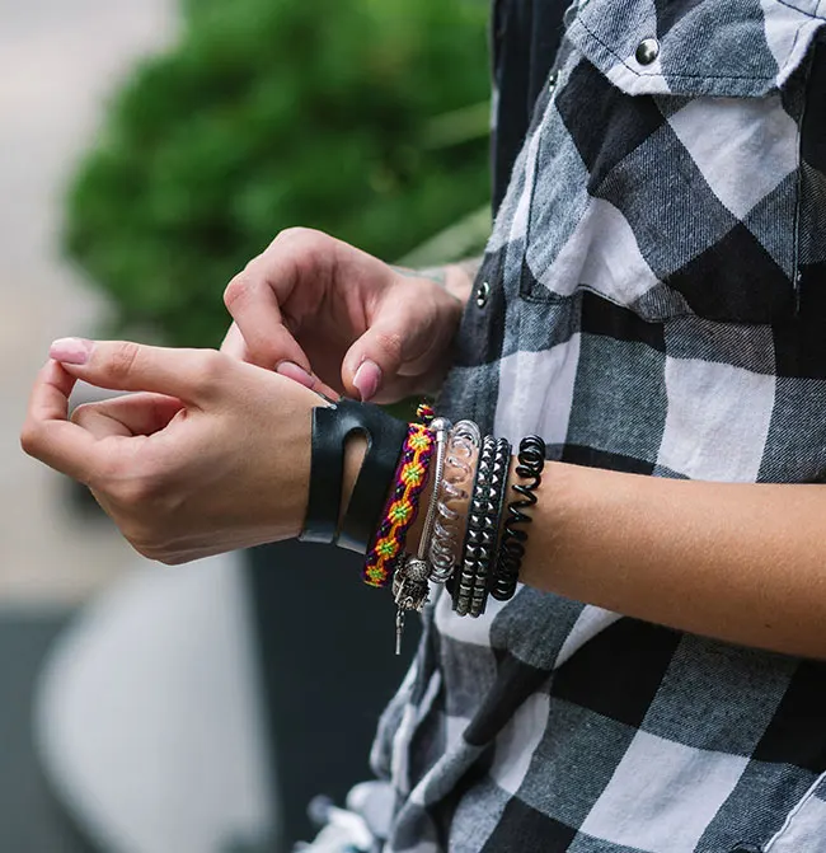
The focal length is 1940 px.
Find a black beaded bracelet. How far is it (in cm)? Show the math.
Location: (496, 524)
Endpoints: (475, 617), (505, 439)
Size in pixels = √((505 - 475)² + (617 - 439)²) = 181 px
Physical size ≈ 6.2 cm
Distance = focal length × physical size / size in pixels = 1940 × 6.2 / 181 = 66.5 cm
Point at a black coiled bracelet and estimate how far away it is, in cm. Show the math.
Location: (519, 518)
Endpoints: (501, 600), (536, 436)
Size in pixels = √((536 - 501)² + (600 - 436)²) = 168 px
Physical size ≈ 5.7 cm
Distance = focal length × physical size / size in pixels = 1940 × 5.7 / 168 = 65.8 cm
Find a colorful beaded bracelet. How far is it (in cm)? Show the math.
Location: (400, 502)
Endpoints: (375, 585), (430, 408)
Size in pixels = √((430 - 375)² + (585 - 408)²) = 185 px
Physical size ≈ 6.3 cm
Distance = focal length × physical size / size in pixels = 1940 × 6.3 / 185 = 66.1 cm
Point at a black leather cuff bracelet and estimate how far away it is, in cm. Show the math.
Location: (333, 473)
Endpoints: (337, 544), (364, 403)
Size in pixels = √((364 - 337)² + (544 - 403)²) = 144 px
Physical size ≈ 4.9 cm
Distance = focal length × physical size / size in pixels = 1940 × 4.9 / 144 = 66.0 cm
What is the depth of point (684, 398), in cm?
67.8
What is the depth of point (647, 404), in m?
0.691
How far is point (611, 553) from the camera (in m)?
0.656
